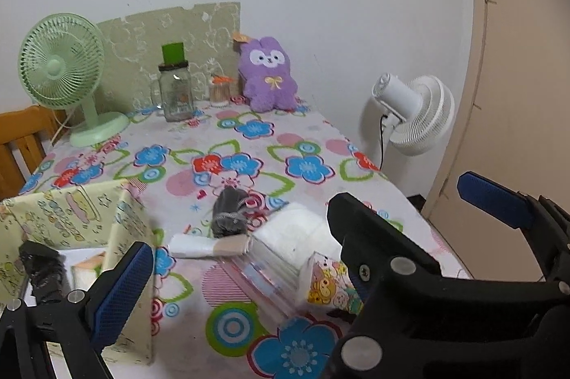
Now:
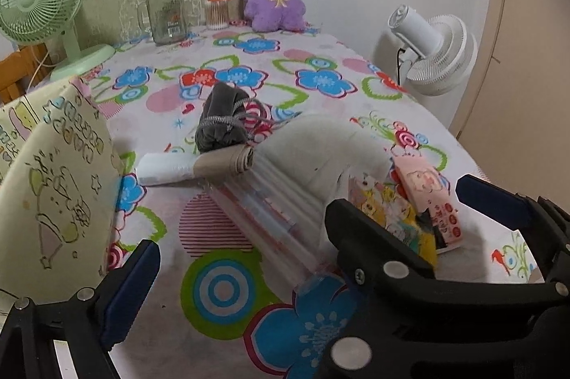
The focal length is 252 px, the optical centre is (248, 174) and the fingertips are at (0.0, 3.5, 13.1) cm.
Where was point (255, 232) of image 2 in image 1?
[252, 291]
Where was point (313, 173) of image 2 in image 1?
[292, 252]
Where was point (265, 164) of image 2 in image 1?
[260, 245]
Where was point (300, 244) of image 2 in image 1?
[282, 299]
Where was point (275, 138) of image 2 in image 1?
[267, 226]
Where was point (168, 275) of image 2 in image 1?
[197, 318]
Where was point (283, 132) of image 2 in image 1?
[273, 222]
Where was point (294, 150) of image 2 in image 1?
[279, 235]
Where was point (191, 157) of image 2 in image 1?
[210, 241]
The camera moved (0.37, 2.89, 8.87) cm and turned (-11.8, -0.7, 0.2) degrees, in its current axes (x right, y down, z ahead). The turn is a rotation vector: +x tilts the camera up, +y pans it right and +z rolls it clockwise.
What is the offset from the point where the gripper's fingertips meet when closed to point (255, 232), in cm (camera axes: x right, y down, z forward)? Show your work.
In image 1: (252, 291)
Lens distortion: small
Without the rotation = (252, 291) rotated by (11.8, 0.7, -0.2) degrees = (255, 233)
Shift in y = 233 - 232 = 1 px, too small to triangulate
Depth ≈ 14.8 cm
Right of the camera = (x - centre x) · depth / focal length = (255 - 248) · 14.8 / 252 = 0.4 cm
Down from the camera = (y - centre y) · depth / focal length = (232 - 174) · 14.8 / 252 = 3.4 cm
From the fingertips = (right, down, depth) - fingertips = (0.4, 3.4, 14.8) - (0.0, 3.5, 13.1) = (0.4, -0.1, 1.7) cm
Would the fingertips close on that exact spot? no
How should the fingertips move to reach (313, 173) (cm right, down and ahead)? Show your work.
In image 1: (292, 252)
Lens distortion: too large to triangulate
Depth ≈ 16.9 cm
Right of the camera = (x - centre x) · depth / focal length = (313 - 248) · 16.9 / 252 = 4.4 cm
Down from the camera = (y - centre y) · depth / focal length = (173 - 174) · 16.9 / 252 = -0.1 cm
From the fingertips = (right, down, depth) - fingertips = (4.4, -0.1, 16.9) - (0.0, 3.5, 13.1) = (4.4, -3.6, 3.8) cm
Would the fingertips close on that exact spot? no
